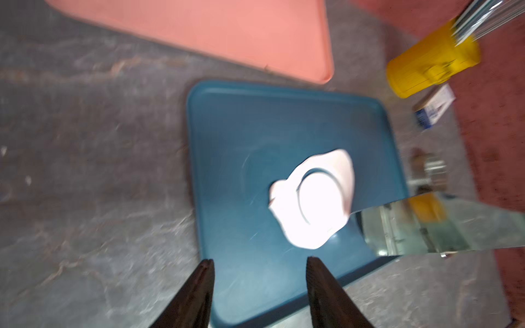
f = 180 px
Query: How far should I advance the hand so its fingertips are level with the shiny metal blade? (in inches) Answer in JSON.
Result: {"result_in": 3.7}
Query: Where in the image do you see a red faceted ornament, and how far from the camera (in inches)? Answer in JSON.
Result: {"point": null, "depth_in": null}
